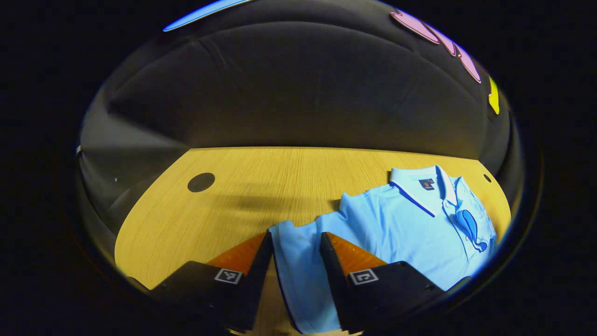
the spot at (327, 265) distance to camera (centimetres) ... 9.6
camera range to the spot at (401, 203) (centimetres) ... 16.7
the spot at (304, 75) observed depth (centimetres) ... 16.1
nearest pick (the spot at (254, 150), the spot at (290, 59)) ... spot at (290, 59)
distance from camera to the spot at (209, 225) (centimetres) ... 14.2
the spot at (411, 218) z distance from camera (centimetres) ... 14.6
